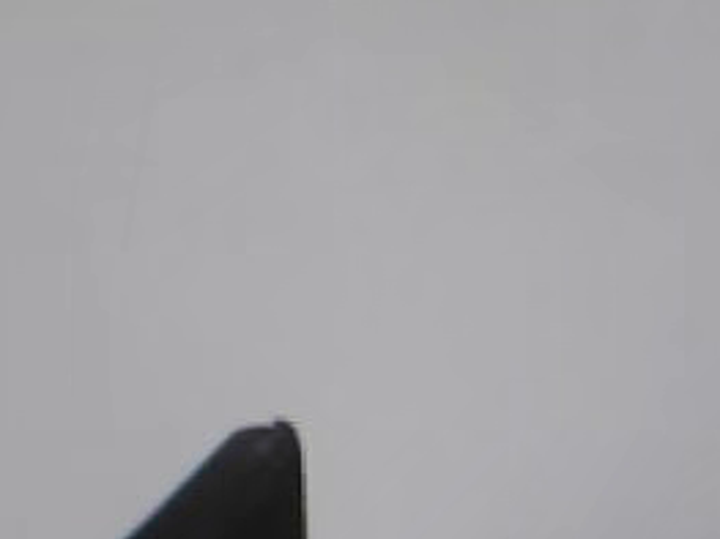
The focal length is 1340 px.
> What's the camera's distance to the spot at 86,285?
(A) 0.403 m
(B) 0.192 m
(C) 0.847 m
A
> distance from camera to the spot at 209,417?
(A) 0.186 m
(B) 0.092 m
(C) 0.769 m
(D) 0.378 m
D
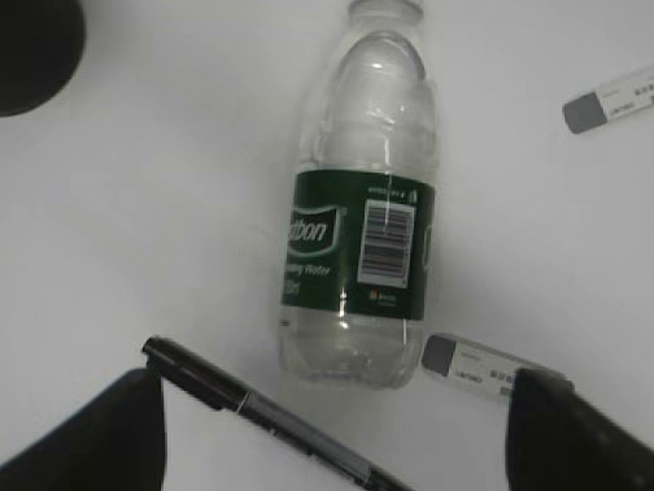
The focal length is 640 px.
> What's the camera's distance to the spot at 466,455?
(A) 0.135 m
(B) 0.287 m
B
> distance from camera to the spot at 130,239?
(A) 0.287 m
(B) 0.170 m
A
